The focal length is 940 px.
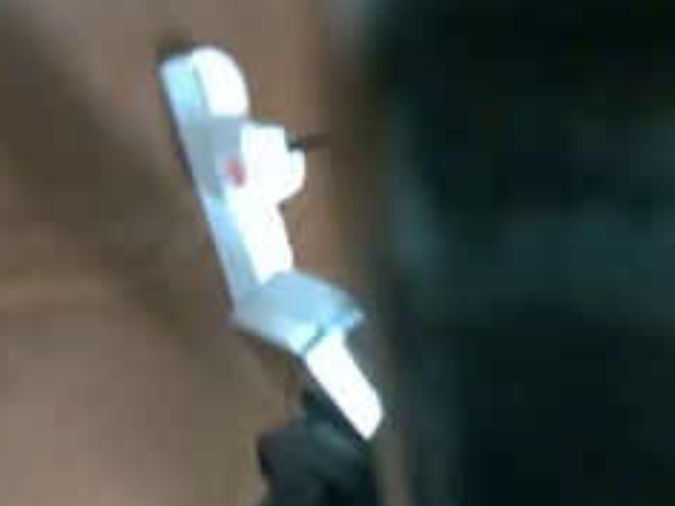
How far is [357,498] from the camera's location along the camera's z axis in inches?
10.75

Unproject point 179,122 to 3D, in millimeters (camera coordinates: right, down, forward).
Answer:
(-98, -85, 659)

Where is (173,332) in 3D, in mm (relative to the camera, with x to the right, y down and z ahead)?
(-93, 48, 596)

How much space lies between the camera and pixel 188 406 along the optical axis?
23.20 inches

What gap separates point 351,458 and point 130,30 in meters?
0.43

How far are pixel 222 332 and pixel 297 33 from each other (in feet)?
1.11

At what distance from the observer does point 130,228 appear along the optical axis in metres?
0.59

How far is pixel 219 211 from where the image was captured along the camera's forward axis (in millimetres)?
658

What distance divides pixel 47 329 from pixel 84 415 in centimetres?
4.7

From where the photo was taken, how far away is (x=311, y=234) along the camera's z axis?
2.572 ft

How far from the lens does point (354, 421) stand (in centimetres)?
29.0

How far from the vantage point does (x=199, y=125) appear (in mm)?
652

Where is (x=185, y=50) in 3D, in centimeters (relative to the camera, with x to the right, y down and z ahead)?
(-10.0, -13.9, 69.9)

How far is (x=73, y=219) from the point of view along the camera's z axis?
54.9 centimetres

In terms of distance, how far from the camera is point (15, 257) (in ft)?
1.65
